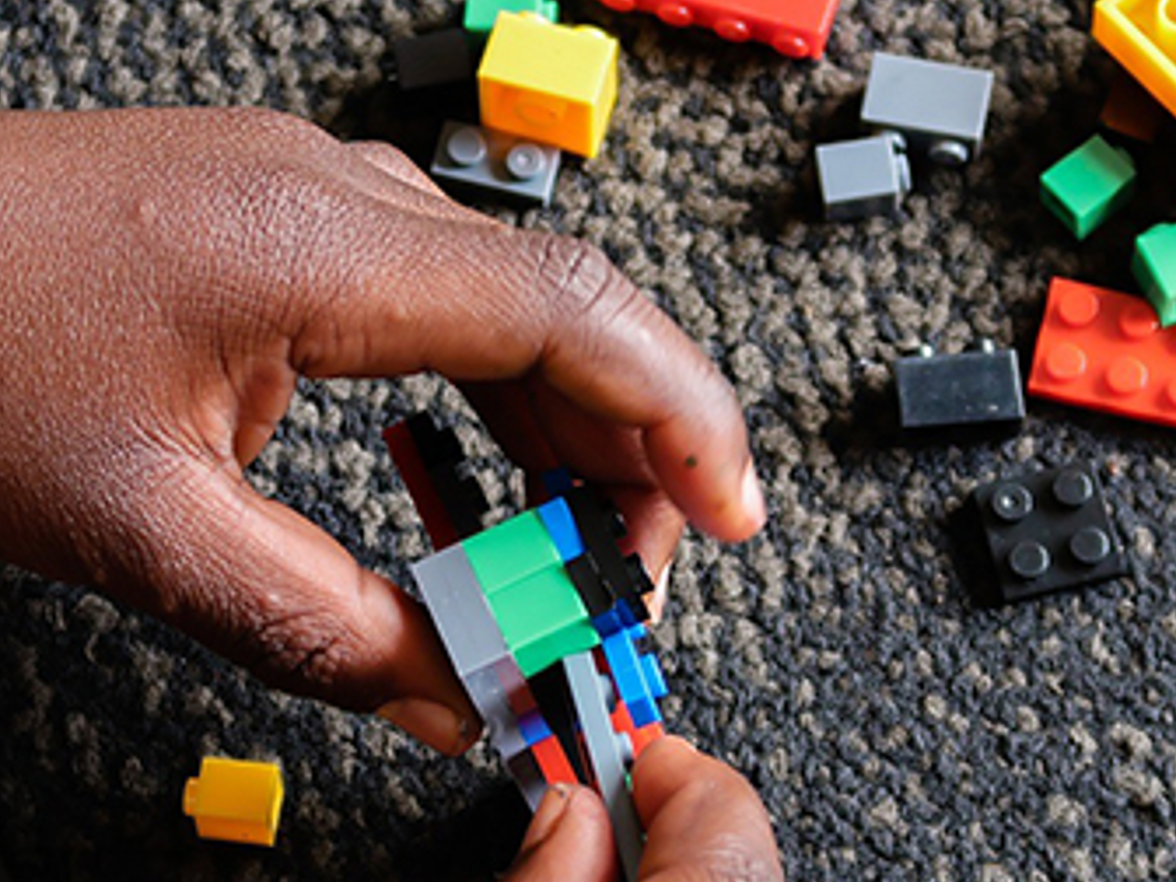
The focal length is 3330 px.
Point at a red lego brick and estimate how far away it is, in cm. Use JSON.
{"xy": [1160, 365], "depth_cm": 41.0}
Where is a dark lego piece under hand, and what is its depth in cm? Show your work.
Pixel: (1048, 533)
Opposite edges: (974, 505), (1132, 568)
Span in the image = sqrt((1132 - 974)^2 + (568 - 505)^2) = 170 px
True span: about 2.1 cm
Depth = focal length * true span / span in the image = 3330 * 2.1 / 170 = 41.1 cm
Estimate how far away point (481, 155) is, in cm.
41.4
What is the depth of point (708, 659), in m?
0.406
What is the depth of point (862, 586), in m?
0.409
